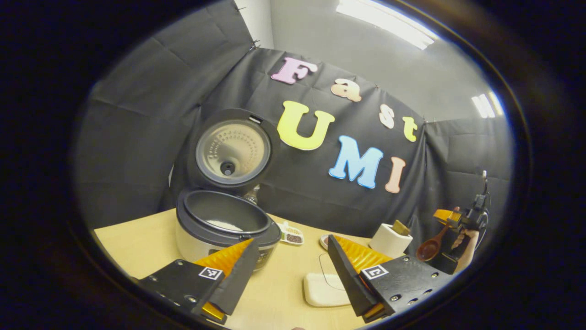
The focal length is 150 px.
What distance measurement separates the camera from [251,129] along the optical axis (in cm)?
35.1

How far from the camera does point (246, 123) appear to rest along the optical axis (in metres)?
0.333

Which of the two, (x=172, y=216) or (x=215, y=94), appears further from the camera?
(x=215, y=94)

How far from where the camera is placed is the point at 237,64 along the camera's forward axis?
33.38 inches

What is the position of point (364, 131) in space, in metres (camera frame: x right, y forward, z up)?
(0.527, 0.954, 0.305)

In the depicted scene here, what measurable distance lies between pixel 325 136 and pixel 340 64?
104.1cm

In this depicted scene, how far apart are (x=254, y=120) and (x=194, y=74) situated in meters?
0.744

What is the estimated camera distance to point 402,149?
988 millimetres

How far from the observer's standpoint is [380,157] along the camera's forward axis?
0.949 metres

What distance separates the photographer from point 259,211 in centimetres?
36.0

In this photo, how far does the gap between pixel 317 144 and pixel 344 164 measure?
0.229 metres

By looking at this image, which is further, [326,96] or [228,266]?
[326,96]

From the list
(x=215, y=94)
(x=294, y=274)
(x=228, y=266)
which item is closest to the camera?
(x=228, y=266)

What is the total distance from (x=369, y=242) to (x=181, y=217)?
2.911ft

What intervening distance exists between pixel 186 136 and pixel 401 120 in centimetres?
172.3

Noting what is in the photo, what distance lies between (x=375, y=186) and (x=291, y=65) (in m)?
1.300

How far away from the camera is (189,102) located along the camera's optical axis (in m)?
0.621

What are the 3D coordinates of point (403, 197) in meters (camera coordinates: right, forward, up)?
(0.956, 0.969, -0.287)

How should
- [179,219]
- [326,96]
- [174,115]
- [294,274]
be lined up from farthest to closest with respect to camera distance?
1. [326,96]
2. [174,115]
3. [294,274]
4. [179,219]

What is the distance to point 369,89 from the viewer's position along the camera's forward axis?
3.356ft

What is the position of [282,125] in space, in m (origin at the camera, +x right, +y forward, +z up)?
(-0.061, 0.873, 0.300)

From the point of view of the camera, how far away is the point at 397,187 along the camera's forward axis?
3.128 feet

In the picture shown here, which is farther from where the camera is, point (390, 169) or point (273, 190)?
point (390, 169)
